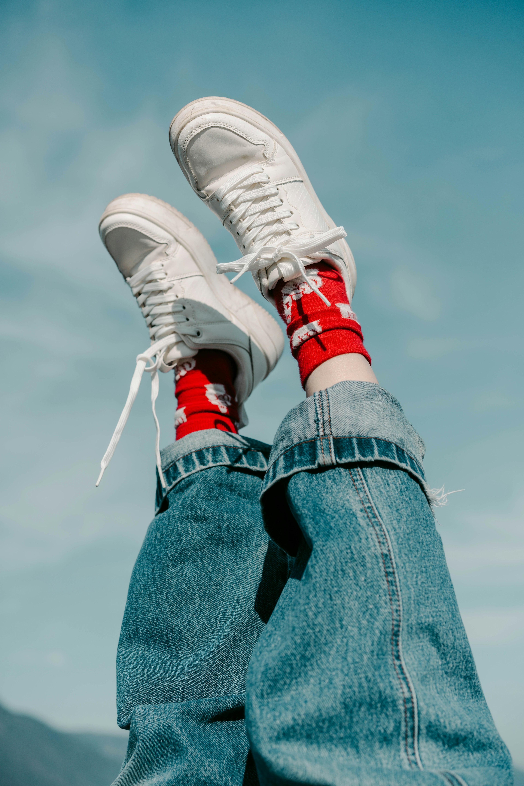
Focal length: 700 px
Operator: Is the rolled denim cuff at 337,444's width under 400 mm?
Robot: Yes
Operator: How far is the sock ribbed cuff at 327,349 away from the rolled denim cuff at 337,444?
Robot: 175 mm
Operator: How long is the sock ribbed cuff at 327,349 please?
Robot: 81 mm
